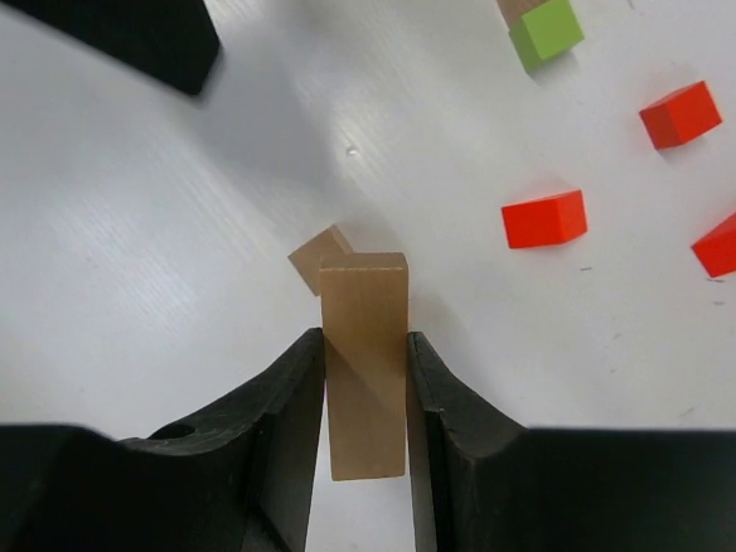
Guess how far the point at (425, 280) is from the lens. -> 0.291 m
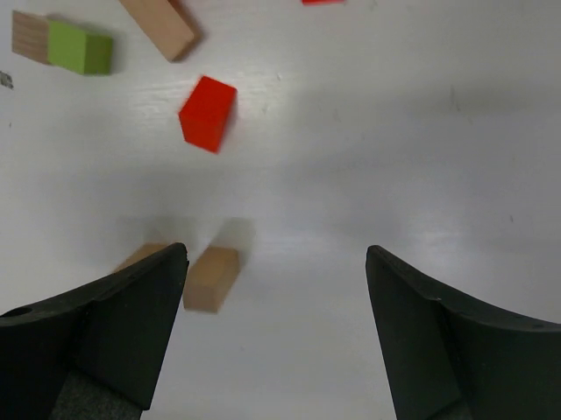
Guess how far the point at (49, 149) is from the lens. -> 0.265 m
